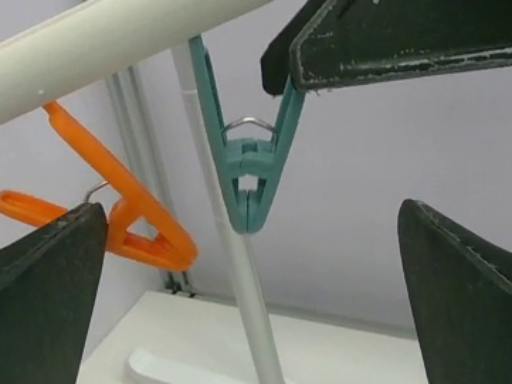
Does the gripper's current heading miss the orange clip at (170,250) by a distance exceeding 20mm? yes
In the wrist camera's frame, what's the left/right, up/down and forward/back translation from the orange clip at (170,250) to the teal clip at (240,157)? right: 21mm; up: 28mm; back: 3mm
